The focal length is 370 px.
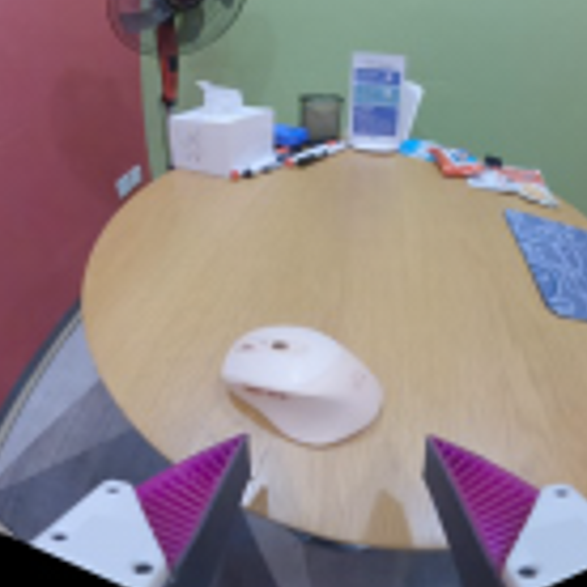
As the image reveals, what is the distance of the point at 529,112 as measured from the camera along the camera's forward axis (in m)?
1.134

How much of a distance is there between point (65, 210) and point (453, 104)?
1540 millimetres

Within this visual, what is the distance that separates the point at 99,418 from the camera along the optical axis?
1027 millimetres

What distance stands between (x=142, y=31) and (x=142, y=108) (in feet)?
2.241

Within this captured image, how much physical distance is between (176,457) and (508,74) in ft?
5.113

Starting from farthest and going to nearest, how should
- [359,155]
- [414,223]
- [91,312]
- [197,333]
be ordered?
[359,155] > [414,223] > [91,312] > [197,333]

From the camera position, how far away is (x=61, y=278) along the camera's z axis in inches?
48.76

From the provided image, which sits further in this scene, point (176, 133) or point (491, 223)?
point (176, 133)

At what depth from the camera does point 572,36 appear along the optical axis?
0.843 meters

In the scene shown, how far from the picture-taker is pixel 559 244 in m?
0.428

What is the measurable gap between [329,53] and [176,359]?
137.4 centimetres

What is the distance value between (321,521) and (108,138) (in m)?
1.610

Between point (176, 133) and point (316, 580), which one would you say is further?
point (316, 580)

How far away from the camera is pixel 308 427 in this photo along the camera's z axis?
0.223 metres

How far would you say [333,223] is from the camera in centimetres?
44.9

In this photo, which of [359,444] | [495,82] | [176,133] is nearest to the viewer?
[359,444]

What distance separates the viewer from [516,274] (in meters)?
0.373

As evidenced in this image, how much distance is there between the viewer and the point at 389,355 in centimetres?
28.5

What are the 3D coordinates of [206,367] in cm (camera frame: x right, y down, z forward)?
(-6.7, 5.6, 27.6)

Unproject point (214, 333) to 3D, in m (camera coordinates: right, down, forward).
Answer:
(-0.066, 0.033, 0.304)

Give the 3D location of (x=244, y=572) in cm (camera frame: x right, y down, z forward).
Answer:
(-14.2, 67.1, 70.9)

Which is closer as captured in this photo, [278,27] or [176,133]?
[176,133]

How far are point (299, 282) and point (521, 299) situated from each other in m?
0.231
